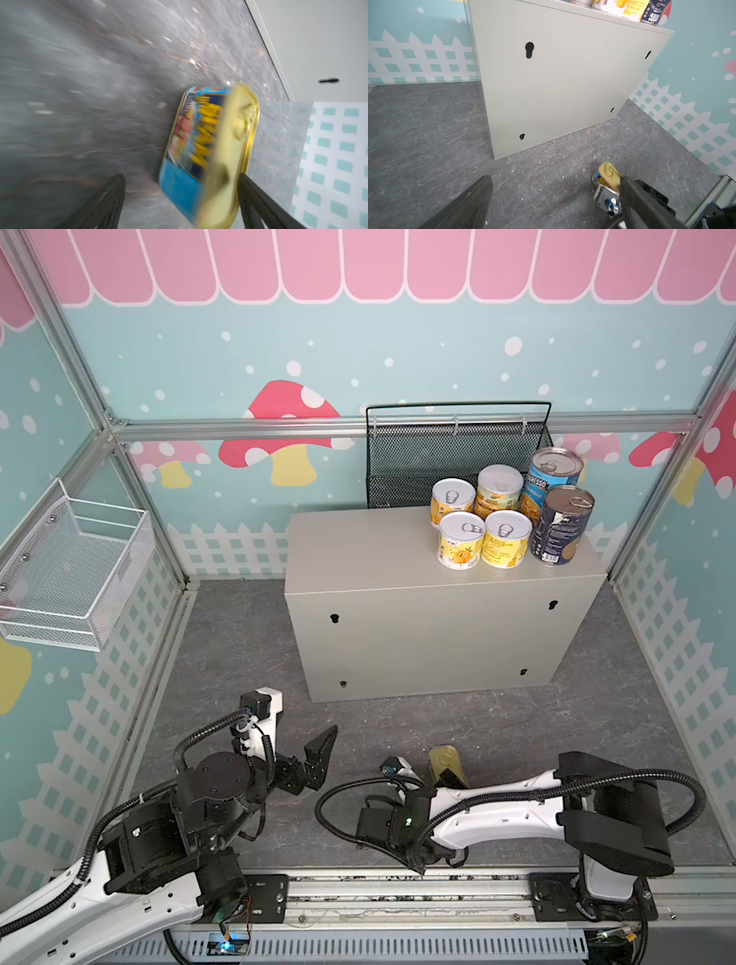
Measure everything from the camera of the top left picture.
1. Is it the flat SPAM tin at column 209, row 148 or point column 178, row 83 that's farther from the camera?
Point column 178, row 83.
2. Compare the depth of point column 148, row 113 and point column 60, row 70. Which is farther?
Point column 148, row 113.
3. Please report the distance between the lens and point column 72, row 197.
Approximately 8.3 centimetres.
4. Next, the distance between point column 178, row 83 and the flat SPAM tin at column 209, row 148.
Approximately 6.8 centimetres.
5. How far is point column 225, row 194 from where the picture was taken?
Approximately 8.4 centimetres.
